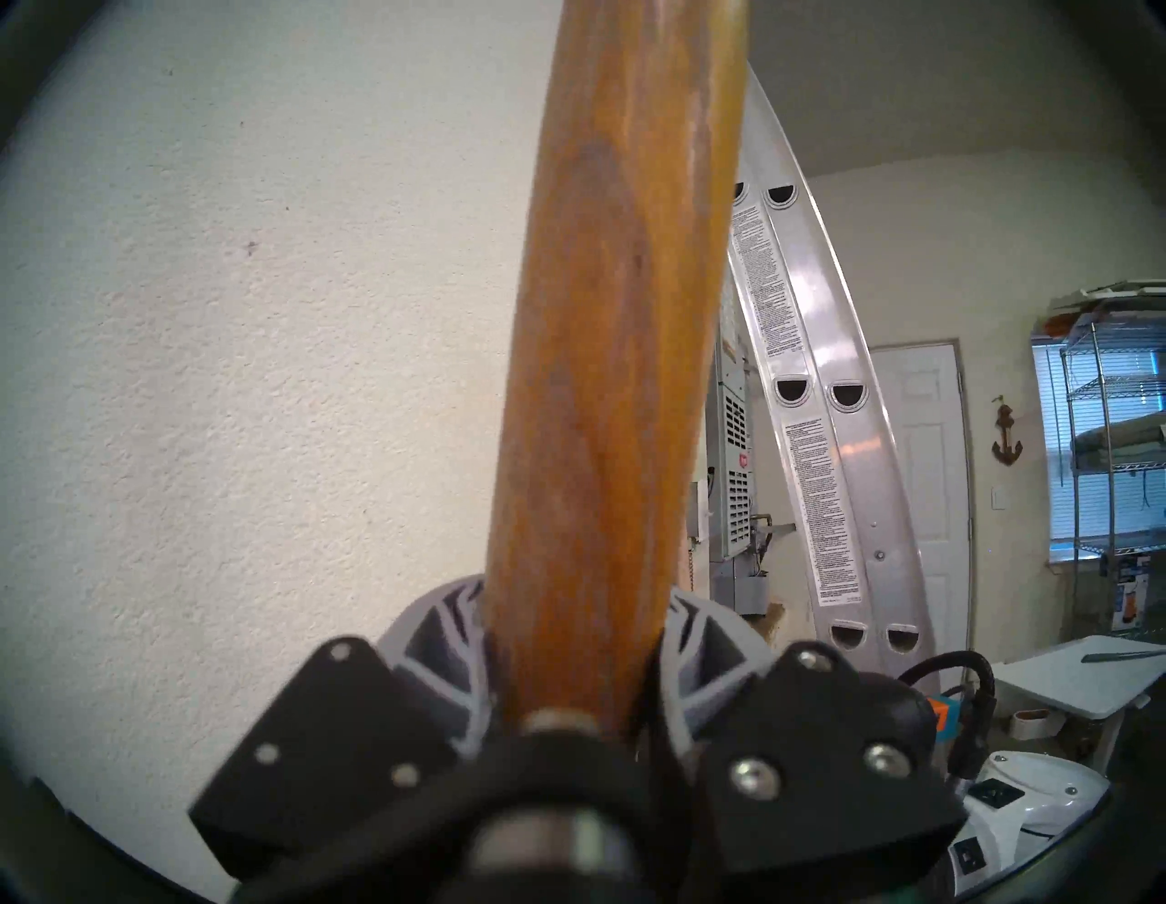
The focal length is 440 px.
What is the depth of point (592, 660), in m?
0.081
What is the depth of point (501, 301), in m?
0.421
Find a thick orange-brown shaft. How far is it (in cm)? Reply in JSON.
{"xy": [641, 117], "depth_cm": 7.0}
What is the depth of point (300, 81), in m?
0.239
